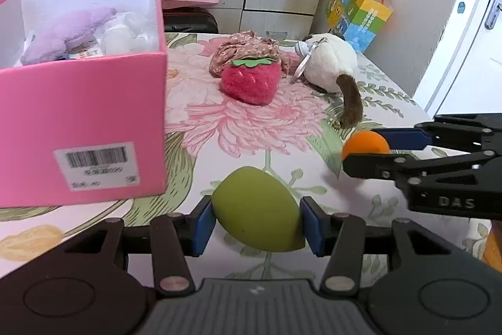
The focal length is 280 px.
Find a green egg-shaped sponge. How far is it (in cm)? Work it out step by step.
Position in the image: (257, 214)
Endpoints: (225, 178), (297, 249)
Size in pixels = sqrt((297 - 225)^2 + (249 - 178)^2) = 101 px
Actual size: about 5.2 cm
Depth = focal length * actual size / size in pixels = 280 * 5.2 / 101 = 14.4 cm
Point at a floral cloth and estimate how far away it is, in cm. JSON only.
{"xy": [245, 47], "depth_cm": 31.0}
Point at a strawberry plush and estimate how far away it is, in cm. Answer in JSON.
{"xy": [250, 84], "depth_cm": 28.2}
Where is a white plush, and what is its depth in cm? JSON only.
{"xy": [331, 66], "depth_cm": 30.6}
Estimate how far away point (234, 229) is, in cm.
13.8
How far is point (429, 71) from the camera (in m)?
0.65
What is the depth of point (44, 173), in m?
0.14
